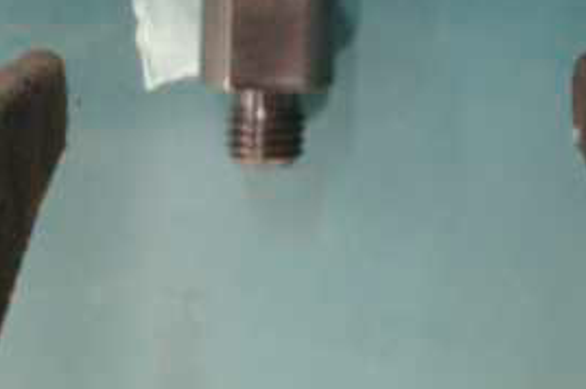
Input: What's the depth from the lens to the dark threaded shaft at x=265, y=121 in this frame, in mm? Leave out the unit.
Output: 199
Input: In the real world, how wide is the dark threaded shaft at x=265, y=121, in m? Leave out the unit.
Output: 0.010
